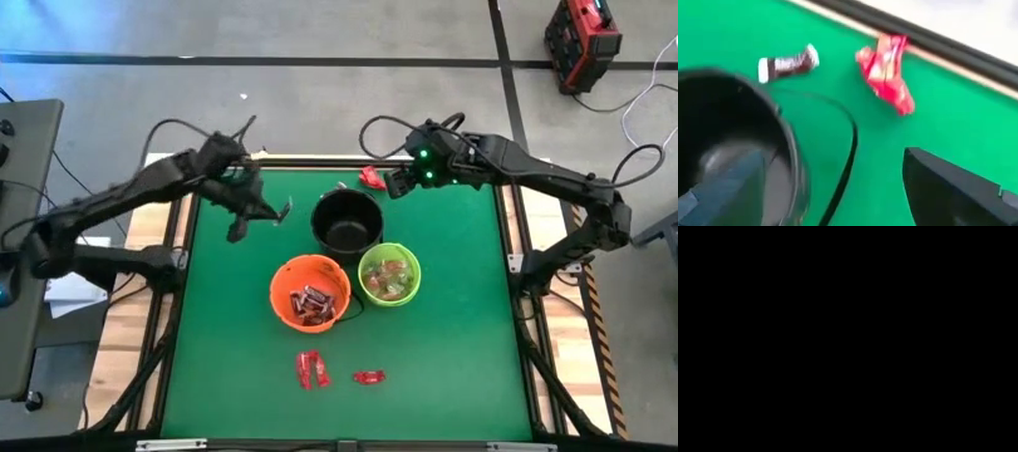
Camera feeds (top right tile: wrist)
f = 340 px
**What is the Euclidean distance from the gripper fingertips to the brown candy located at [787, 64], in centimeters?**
It's 31.1 cm.

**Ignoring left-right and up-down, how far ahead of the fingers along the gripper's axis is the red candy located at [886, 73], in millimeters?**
Estimated 250 mm.

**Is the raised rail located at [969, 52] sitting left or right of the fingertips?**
Going by the photo, right.

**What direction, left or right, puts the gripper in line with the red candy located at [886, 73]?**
Right for the red candy located at [886, 73].

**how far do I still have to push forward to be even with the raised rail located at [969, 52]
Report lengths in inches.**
10.7 in in the pointing direction.

